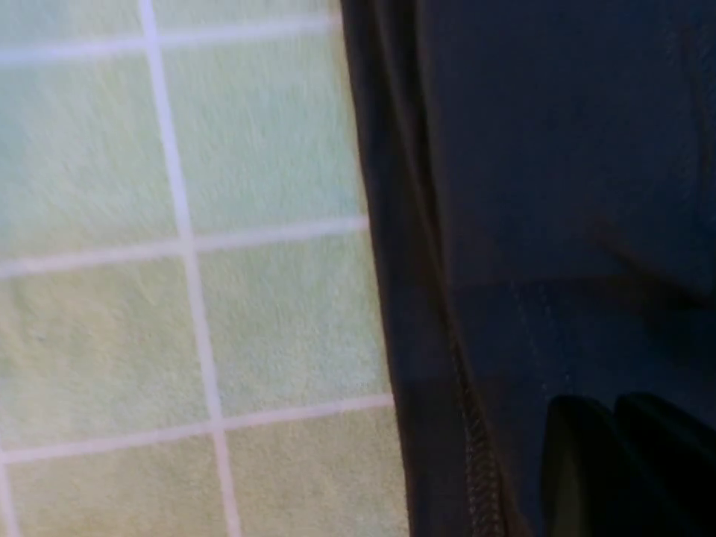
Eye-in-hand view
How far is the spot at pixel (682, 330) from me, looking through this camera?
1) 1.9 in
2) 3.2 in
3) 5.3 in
3
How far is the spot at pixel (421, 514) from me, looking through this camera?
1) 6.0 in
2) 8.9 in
1
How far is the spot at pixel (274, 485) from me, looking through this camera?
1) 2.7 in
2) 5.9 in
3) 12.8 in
2
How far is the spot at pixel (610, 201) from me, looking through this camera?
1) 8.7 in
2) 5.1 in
2
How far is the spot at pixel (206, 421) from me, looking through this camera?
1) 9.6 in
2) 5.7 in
2
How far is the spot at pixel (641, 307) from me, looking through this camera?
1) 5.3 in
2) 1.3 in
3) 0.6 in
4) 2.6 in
1
